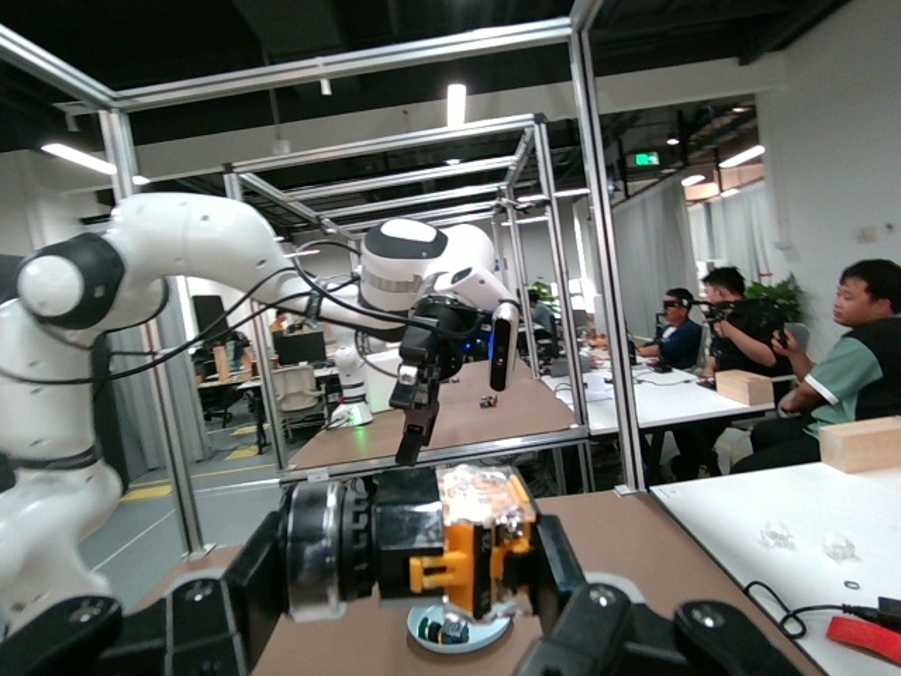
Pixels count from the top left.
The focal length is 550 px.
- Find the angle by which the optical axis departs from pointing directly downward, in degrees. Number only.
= 86
